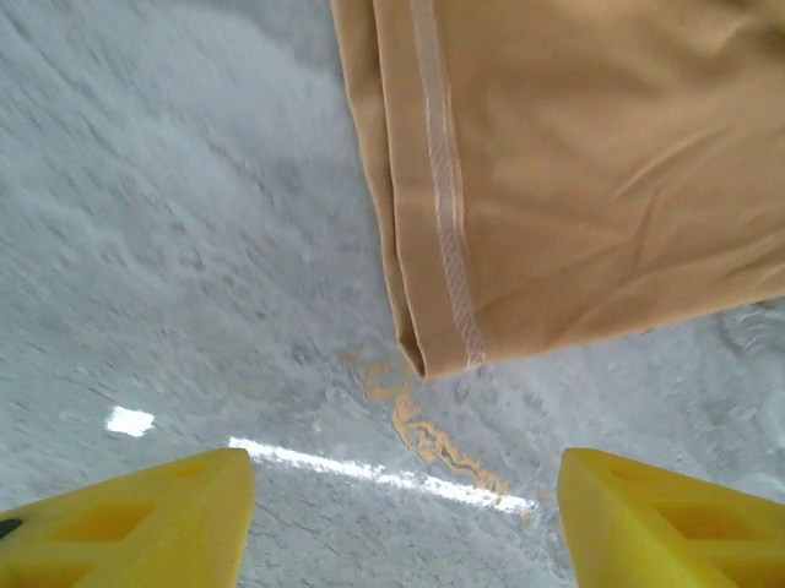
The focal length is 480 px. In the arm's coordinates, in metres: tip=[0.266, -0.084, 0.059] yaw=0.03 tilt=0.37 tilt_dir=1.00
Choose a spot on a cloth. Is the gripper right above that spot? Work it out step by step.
Cloth: pixel (577, 184)
Spot straight below the gripper: (370, 395)
Error right in the image ≈ 0.061 m
Error up in the image ≈ 0.060 m
Image right, in the arm's axes = (cos(yaw), sin(yaw)) = (cos(0.03), sin(0.03)) = (1.000, 0.030)
Image up, in the arm's axes = (-sin(yaw), cos(yaw)) = (-0.030, 1.000)
Move = error right × image right + error up × image up = 0.061 × (1.000, 0.030) + 0.060 × (-0.030, 1.000) = (0.059, 0.062) m
New position = tip + move = (0.266, -0.084) + (0.059, 0.062) = (0.325, -0.022) m
Length of the move = √(0.059² + 0.062²) = 0.086 m
Lined up (within 0.02 m)? 0.086 ≥ 0.02, so no
